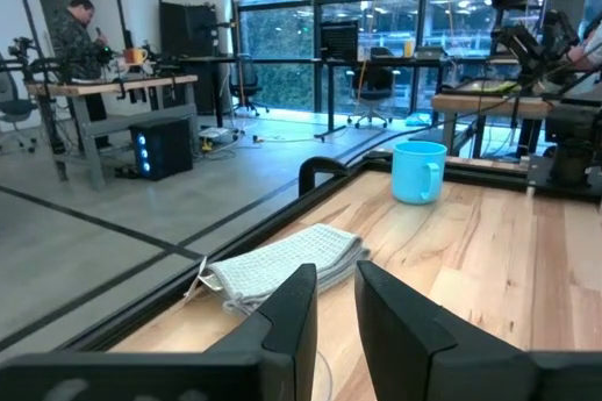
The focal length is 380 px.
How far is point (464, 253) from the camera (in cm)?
48.1
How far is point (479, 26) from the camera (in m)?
4.284
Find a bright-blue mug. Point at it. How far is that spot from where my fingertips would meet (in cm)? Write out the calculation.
Where the fingertips would meet: at (334, 279), depth ≈ 11.0 cm
Bright-blue mug: at (420, 170), depth ≈ 59.6 cm
Ahead = object depth - fingertip depth = 59.6 - 11.0 = 48.6 cm
Right of the fingertips ≈ 18.1 cm
Down from the fingertips ≈ -8.7 cm
Distance = sqrt(ahead^2 + right^2 + down^2) = sqrt(48.6^2 + 18.1^2 + (-8.7)^2) = 52.6 cm
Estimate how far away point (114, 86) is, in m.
3.068
